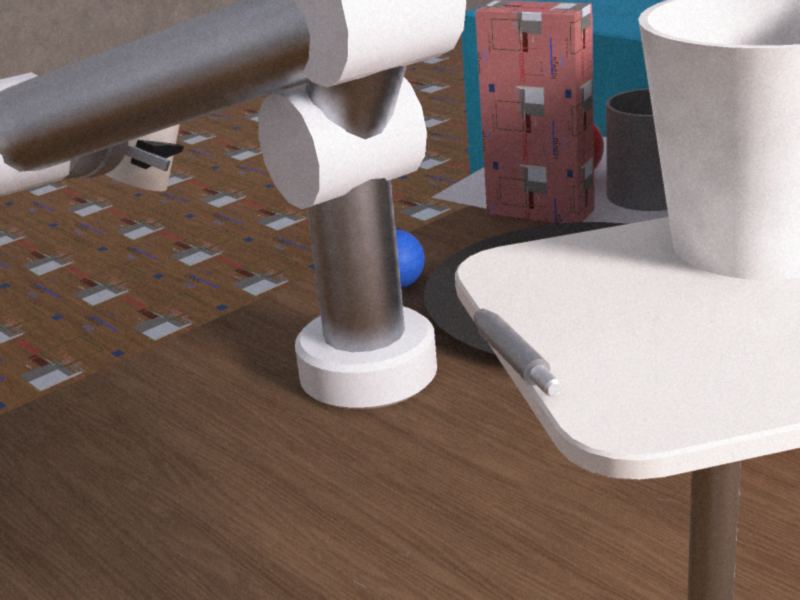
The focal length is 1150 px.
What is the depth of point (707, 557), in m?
0.410
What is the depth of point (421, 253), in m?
0.921
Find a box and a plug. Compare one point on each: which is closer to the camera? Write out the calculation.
Box: pixel (537, 109), depth ≈ 98.9 cm
Plug: pixel (516, 351), depth ≈ 33.9 cm
Depths: 33.9 < 98.9
Answer: plug
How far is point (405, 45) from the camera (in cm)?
64.3
